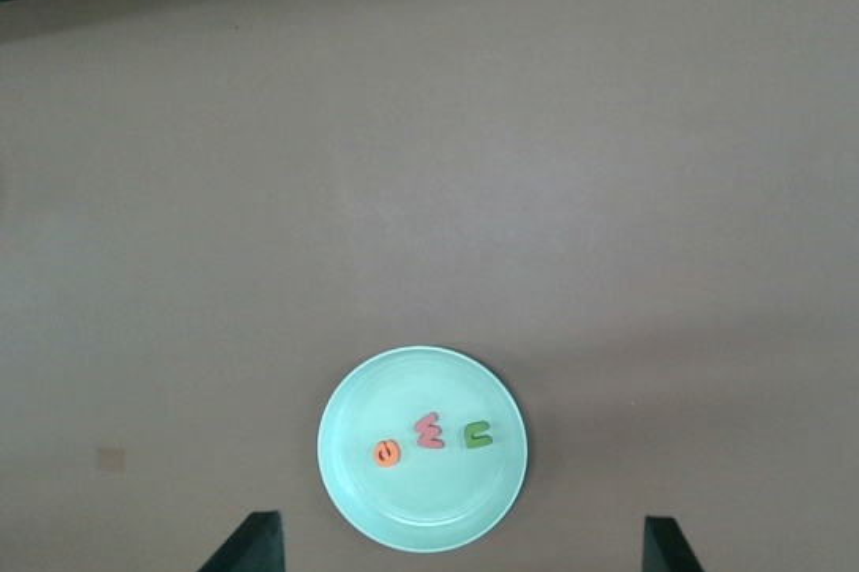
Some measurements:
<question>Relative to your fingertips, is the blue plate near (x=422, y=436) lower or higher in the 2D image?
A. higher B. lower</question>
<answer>A</answer>
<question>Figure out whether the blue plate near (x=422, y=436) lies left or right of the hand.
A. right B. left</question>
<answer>B</answer>
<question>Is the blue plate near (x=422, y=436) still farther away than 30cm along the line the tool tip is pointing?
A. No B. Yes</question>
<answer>B</answer>
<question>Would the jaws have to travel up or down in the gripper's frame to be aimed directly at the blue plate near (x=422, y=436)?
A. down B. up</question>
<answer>A</answer>
